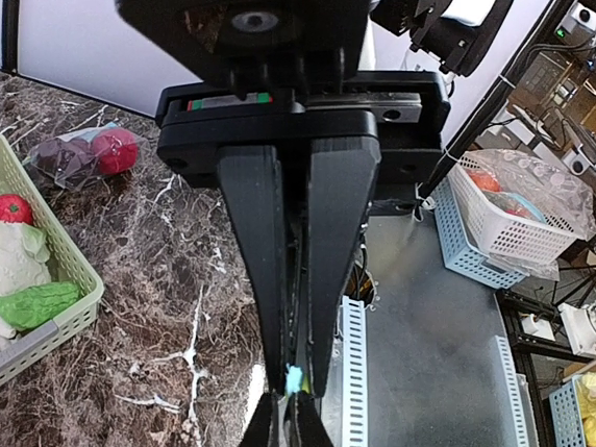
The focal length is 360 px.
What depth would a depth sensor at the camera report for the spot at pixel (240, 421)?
~353 mm

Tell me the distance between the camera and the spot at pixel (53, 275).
~354 mm

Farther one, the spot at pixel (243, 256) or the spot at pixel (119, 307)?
The spot at pixel (119, 307)

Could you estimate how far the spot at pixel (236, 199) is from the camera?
~104 mm

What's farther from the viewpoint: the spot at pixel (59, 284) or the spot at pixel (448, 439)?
The spot at pixel (448, 439)

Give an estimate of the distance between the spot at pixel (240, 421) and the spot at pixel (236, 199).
~341 mm

